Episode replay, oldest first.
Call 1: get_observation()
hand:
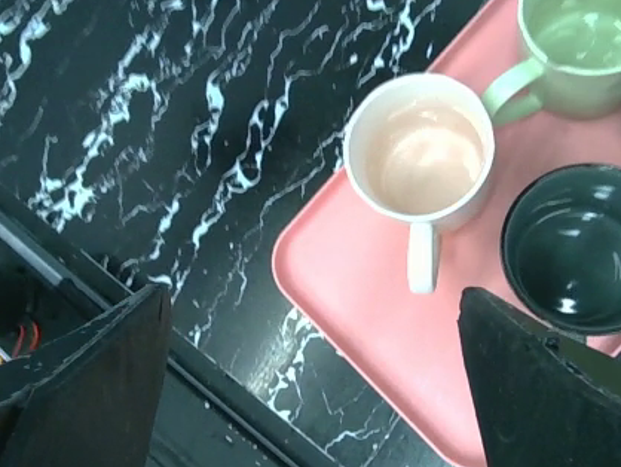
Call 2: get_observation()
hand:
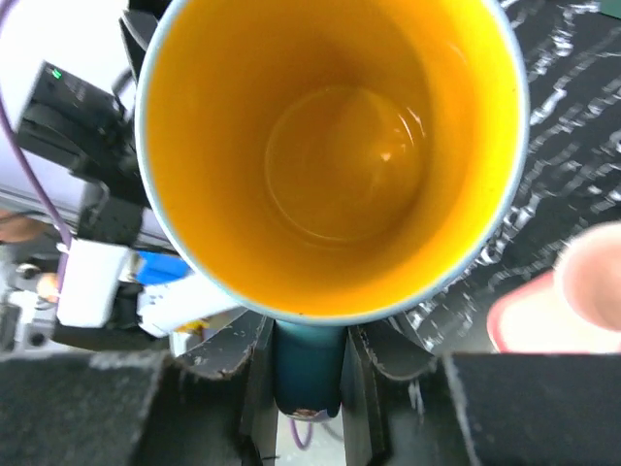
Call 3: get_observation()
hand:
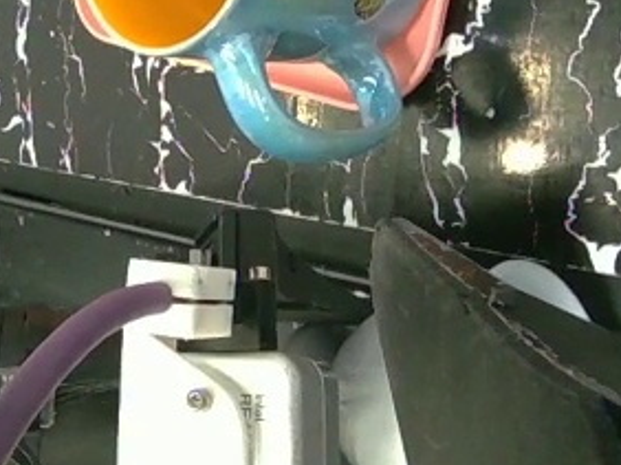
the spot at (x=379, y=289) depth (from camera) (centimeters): 14.9
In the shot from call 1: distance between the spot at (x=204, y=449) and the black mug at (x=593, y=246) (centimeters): 31.2
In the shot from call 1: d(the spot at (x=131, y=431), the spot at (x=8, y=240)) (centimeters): 47.9
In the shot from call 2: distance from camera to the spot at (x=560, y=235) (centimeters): 40.5
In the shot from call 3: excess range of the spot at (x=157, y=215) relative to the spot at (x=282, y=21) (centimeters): 17.4
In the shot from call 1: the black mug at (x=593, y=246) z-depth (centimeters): 36.4
